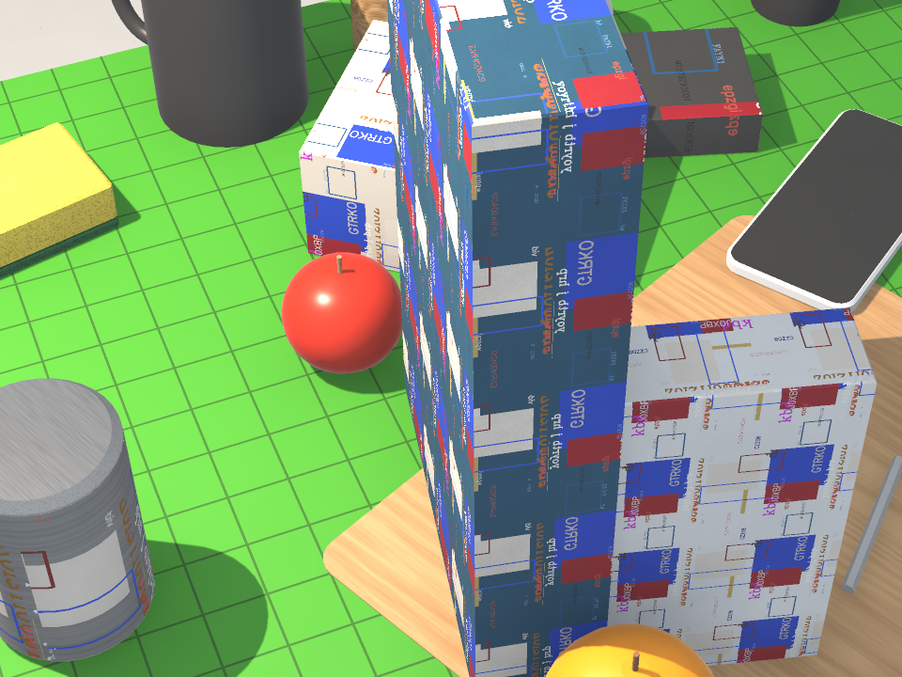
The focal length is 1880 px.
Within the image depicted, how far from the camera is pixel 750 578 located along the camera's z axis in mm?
772

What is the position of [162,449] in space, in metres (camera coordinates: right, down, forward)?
(-0.140, 0.054, 0.907)

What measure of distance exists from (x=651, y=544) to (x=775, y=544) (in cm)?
5.2

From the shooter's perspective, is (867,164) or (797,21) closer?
(867,164)

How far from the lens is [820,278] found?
3.183ft

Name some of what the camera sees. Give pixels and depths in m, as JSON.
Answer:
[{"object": "phone", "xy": [830, 217], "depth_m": 1.002}, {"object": "box", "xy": [738, 479], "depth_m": 0.724}]

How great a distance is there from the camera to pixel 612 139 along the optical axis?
1.925ft

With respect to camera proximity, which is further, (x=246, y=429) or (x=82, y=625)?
(x=246, y=429)

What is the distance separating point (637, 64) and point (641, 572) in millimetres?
395

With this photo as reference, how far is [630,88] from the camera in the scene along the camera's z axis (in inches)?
22.96

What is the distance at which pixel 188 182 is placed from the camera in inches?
41.04

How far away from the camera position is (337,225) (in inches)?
38.54

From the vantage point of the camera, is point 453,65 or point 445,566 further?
point 445,566

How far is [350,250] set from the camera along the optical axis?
98.9cm

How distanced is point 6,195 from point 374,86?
203 millimetres

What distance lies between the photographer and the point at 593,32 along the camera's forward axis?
1.980 ft

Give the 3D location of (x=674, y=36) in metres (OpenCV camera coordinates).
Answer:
(0.129, -0.174, 1.083)

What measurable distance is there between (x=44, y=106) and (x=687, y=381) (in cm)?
53.4
